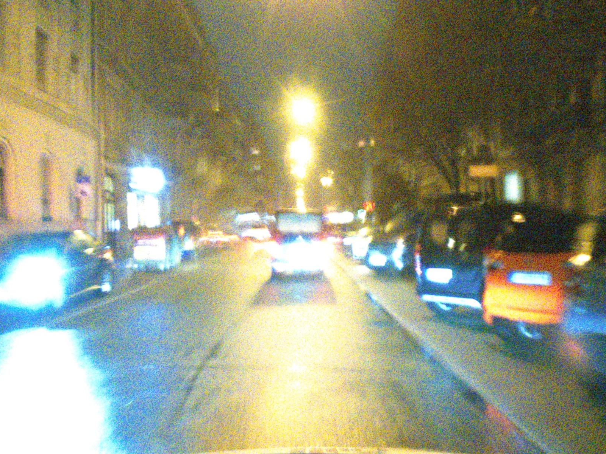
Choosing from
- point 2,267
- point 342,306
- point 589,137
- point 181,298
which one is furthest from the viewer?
point 589,137

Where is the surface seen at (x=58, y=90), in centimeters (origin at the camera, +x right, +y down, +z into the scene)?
(-820, -437, 2058)

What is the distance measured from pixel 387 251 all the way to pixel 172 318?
930cm

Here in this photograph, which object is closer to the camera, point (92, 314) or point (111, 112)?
point (92, 314)

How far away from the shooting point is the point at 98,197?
2121 centimetres

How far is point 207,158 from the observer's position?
54721 millimetres

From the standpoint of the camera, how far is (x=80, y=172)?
2107 cm

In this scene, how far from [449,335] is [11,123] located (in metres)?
14.0

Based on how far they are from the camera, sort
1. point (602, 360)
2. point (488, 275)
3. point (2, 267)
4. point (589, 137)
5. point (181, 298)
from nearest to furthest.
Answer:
point (602, 360)
point (488, 275)
point (2, 267)
point (181, 298)
point (589, 137)

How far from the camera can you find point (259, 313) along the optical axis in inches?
429

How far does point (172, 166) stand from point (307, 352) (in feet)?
108

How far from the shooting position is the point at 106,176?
24.9 m

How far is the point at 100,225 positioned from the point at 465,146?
14.5m

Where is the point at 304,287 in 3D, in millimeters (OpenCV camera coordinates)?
(35, 1659, 17590)

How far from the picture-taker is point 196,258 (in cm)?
2452

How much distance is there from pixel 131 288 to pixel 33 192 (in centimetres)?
585

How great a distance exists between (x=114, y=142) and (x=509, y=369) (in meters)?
22.9

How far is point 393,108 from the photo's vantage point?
24648 mm

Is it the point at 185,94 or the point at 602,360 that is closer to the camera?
the point at 602,360

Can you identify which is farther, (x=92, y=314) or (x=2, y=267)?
(x=92, y=314)

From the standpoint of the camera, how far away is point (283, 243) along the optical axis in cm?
1769

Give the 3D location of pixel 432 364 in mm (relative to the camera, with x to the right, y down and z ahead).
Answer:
(1494, 1518, 7061)

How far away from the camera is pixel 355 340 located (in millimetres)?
8536
